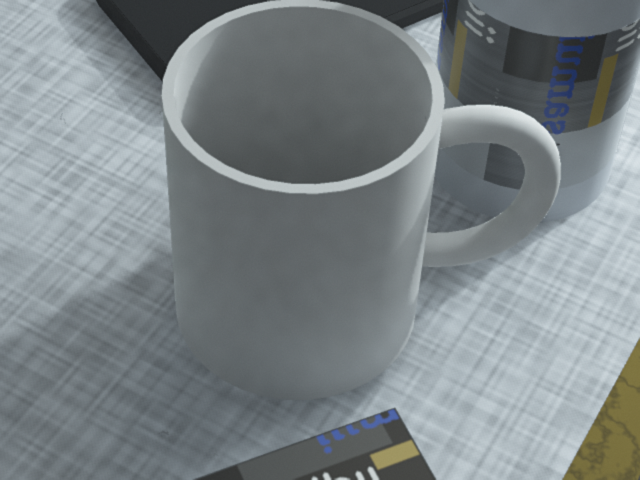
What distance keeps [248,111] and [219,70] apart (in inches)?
0.89

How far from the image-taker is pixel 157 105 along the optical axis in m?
0.48

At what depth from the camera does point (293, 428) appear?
40.0 centimetres

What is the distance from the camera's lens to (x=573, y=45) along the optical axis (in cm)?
39.9

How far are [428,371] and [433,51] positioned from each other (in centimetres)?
13.9

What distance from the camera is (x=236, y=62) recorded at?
0.40 metres

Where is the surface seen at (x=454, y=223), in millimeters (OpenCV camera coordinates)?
(42, -5, 453)

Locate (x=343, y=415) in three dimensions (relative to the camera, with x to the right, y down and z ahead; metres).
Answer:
(0.007, 0.049, 0.404)

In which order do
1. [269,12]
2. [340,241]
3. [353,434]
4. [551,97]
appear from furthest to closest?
[551,97]
[269,12]
[340,241]
[353,434]

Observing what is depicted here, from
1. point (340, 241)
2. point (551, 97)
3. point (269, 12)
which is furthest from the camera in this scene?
point (551, 97)

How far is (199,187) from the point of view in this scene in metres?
0.36

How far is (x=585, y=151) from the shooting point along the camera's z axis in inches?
17.12

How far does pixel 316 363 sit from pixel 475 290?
0.216 ft

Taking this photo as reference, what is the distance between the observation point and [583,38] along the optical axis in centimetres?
39.7

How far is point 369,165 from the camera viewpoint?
42.3 cm

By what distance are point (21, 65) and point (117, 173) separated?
63 millimetres

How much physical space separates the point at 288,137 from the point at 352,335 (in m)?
0.07

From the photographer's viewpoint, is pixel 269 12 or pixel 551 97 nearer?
pixel 269 12

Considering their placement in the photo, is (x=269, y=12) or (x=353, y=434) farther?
(x=269, y=12)

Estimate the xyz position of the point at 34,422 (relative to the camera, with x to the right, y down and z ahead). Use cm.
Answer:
(-7.9, 5.1, 39.9)

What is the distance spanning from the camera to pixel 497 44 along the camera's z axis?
406 mm

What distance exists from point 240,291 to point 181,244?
0.02m

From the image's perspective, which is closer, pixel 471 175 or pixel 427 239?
pixel 427 239
